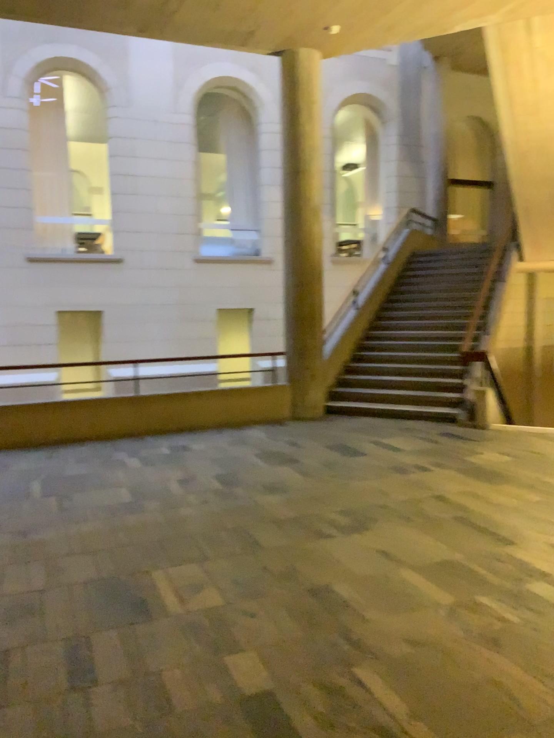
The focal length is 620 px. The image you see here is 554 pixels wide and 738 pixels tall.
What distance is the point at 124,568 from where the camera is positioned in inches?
144

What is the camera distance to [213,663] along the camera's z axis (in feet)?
8.76

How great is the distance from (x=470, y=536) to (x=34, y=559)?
109 inches

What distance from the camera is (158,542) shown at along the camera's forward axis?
405cm

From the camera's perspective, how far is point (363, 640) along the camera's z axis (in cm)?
283

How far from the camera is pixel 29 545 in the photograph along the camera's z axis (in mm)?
4031

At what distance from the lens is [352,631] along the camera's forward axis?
2.91 metres

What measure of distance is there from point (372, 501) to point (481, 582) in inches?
55.2

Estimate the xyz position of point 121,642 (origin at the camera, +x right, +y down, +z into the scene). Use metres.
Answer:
(-0.71, 1.30, 2.84)

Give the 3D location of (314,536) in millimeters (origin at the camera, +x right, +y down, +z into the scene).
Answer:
(258, 1171, 4121)

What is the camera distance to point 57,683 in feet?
8.37

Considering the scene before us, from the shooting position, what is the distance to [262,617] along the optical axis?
3062mm

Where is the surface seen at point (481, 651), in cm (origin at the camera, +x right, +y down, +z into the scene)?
(91, 129, 274)

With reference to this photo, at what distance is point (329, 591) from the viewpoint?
3332 millimetres
